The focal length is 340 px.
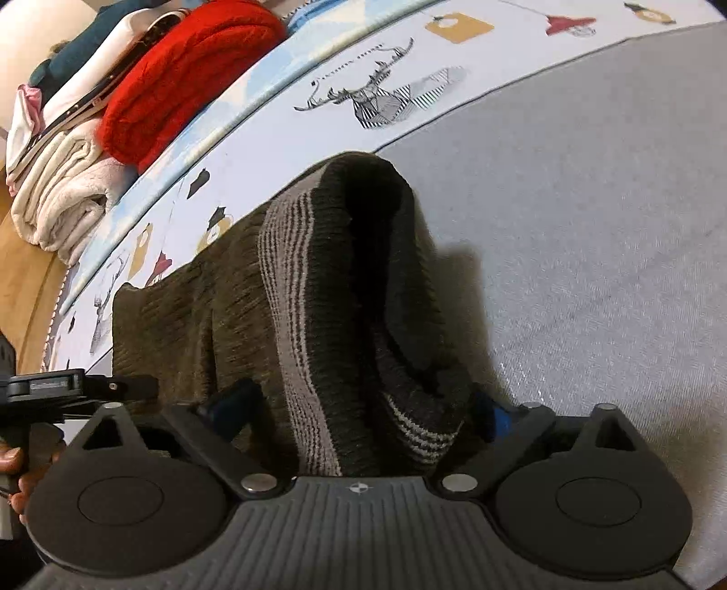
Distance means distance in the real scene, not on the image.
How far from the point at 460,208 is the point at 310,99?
0.317m

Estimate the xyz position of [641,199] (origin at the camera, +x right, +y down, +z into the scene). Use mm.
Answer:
(158, -60, 134)

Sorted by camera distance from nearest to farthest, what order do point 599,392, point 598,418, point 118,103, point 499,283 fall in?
point 598,418
point 599,392
point 499,283
point 118,103

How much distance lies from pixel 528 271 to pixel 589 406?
0.246 feet

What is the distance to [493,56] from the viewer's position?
245 millimetres

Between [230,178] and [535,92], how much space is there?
1.226 ft

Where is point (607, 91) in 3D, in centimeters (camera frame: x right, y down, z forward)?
(18.7, -16.3, 16.7)

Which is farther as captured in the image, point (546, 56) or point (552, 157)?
point (546, 56)

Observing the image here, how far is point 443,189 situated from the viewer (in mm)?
211

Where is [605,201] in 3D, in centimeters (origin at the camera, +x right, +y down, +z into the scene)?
(13.7, -5.9, 14.7)

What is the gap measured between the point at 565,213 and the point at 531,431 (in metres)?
0.138

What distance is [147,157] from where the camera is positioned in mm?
743

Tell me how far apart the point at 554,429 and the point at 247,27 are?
86.5 centimetres

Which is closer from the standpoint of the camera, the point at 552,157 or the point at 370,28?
the point at 552,157

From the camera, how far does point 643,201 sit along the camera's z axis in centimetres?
13.4

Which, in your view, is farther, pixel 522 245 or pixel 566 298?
pixel 522 245

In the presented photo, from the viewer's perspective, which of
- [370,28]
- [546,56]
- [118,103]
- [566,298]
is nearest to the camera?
[566,298]

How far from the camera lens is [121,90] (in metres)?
0.571

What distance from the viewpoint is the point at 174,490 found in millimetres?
50

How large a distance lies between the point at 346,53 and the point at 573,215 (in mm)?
444

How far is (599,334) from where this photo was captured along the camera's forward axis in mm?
129

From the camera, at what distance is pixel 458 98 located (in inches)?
9.57

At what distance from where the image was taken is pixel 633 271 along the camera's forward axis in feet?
0.419
